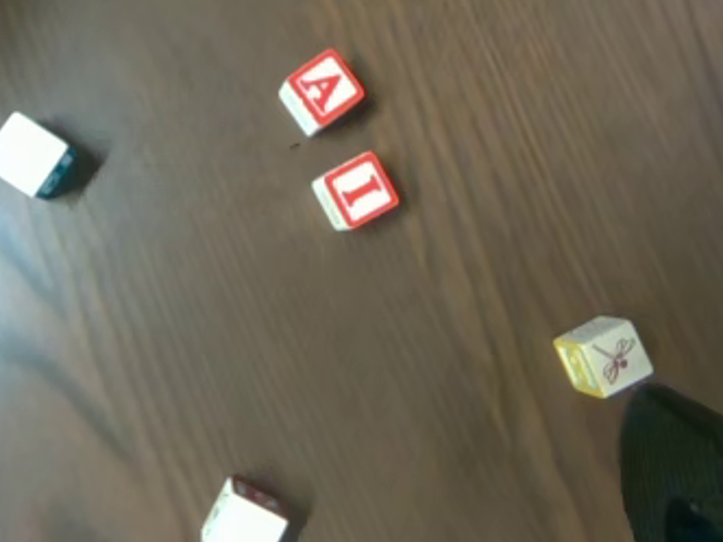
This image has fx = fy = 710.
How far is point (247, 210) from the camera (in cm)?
37.3
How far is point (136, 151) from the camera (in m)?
0.369
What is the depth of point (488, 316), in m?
0.382
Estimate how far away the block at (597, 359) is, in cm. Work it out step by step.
Physical size ~ 3.9 cm
Edges: (569, 373), (640, 338)
Apparent size = sqrt((640 - 569)**2 + (373 - 338)**2) = 79 px
Distance = focal length * physical size / apparent size = 710 * 3.9 / 79 = 35.1 cm
